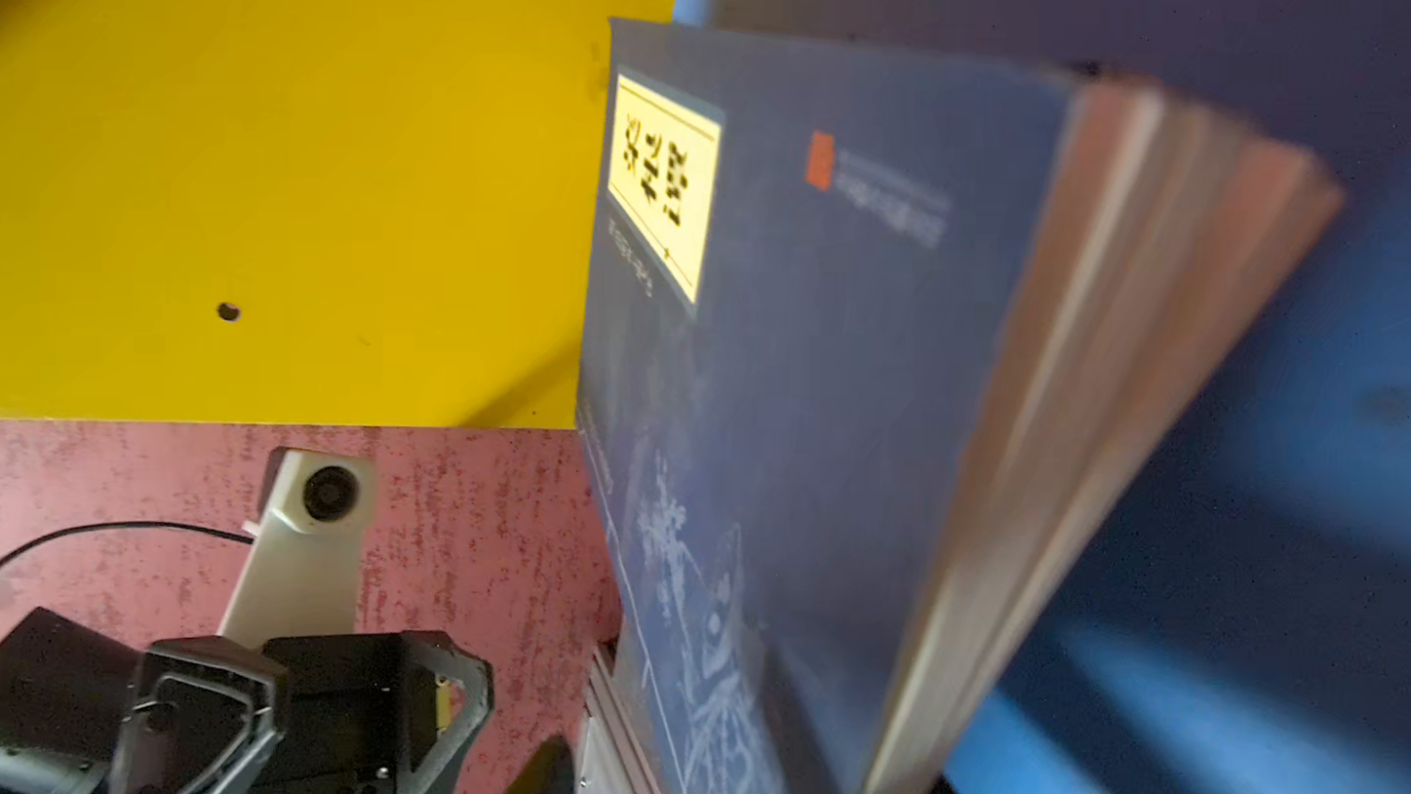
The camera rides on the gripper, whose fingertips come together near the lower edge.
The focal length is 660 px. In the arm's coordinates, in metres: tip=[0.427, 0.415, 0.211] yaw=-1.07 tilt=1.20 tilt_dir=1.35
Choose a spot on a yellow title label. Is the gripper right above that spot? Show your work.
Yellow title label: pixel (664, 141)
Where the gripper would land: (752, 771)
Gap right in the image ≈ -0.035 m
Gap up in the image ≈ 0.115 m
Image right, in the arm's axes = (cos(yaw), sin(yaw)) = (cos(-1.07), sin(-1.07)) = (0.480, -0.877)
Image up, in the arm's axes = (-sin(yaw), cos(yaw)) = (0.877, 0.480)
Move = gap right × image right + gap up × image up = -0.035 × (0.480, -0.877) + 0.115 × (0.877, 0.480) = (0.084, 0.086) m
New position = tip + move = (0.427, 0.415) + (0.084, 0.086) = (0.511, 0.501) m
Distance to move = √(0.084² + 0.086²) = 0.120 m
Lined up (within 0.02 m)? 0.120 ≥ 0.02, so no
